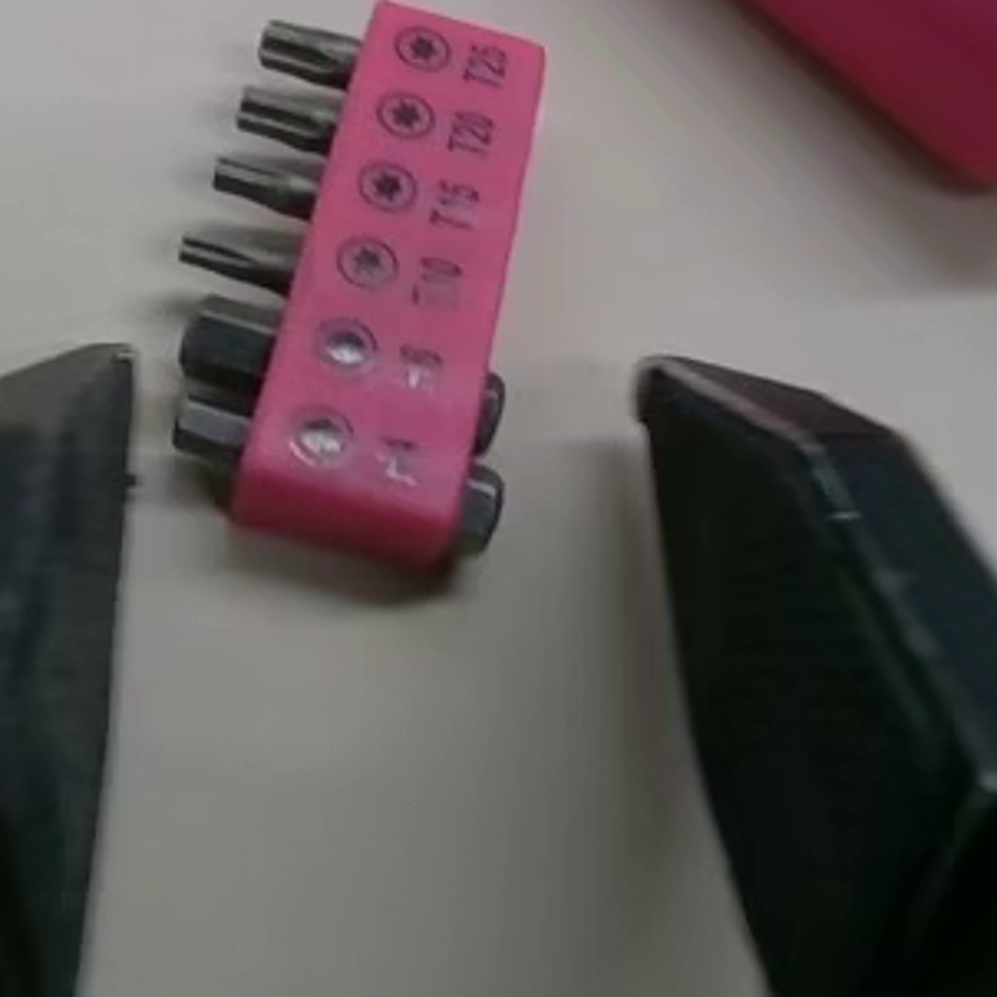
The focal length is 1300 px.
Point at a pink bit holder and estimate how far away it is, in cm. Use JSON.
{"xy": [354, 404], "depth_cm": 9.9}
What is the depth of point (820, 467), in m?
0.077
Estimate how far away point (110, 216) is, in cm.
10.7
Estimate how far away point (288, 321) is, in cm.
10.2
